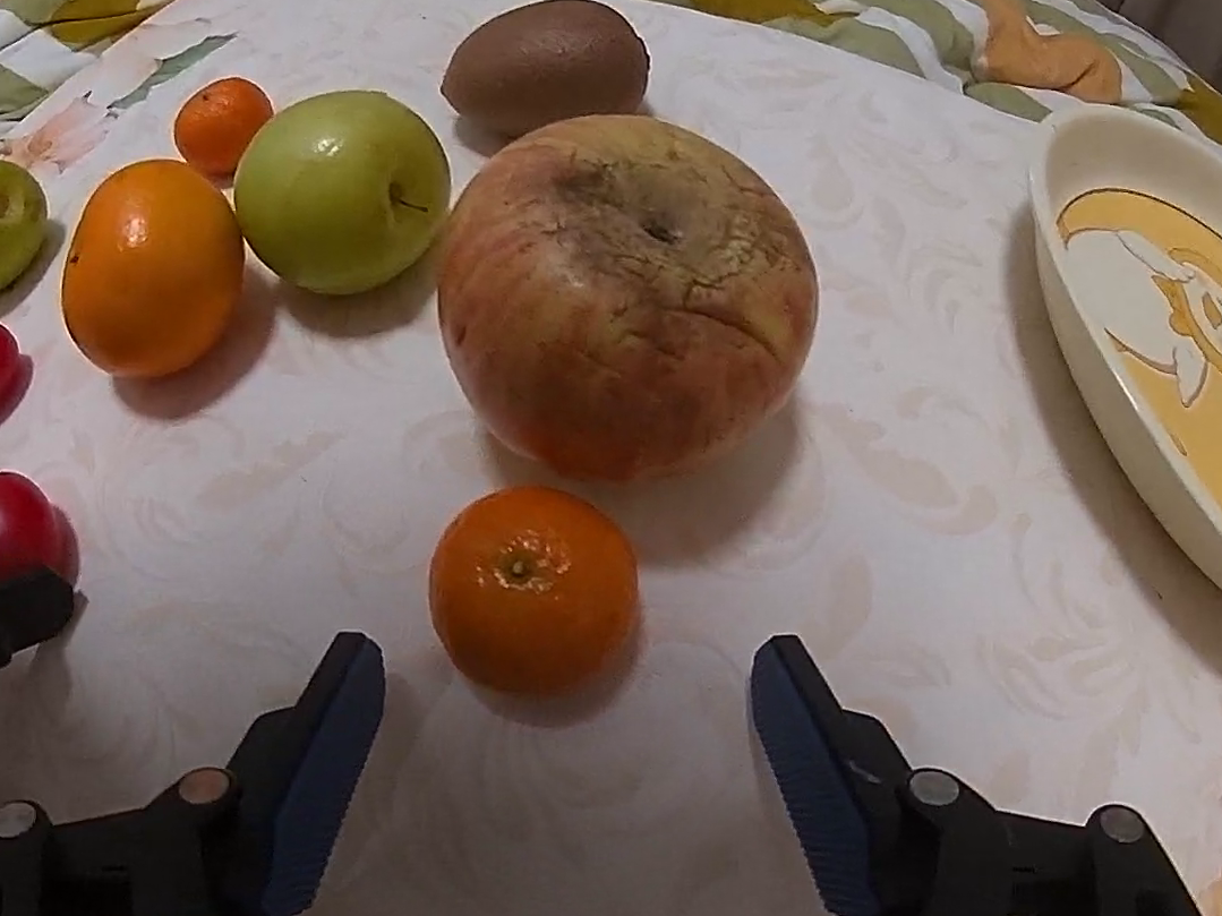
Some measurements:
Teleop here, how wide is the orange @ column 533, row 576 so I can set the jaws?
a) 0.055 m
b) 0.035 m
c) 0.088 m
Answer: b
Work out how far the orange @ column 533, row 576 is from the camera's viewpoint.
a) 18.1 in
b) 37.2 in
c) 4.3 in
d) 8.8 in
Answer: c
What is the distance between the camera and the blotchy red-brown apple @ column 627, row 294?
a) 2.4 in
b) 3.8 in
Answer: b
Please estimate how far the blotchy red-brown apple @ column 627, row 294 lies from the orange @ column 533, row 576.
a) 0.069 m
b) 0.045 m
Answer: b
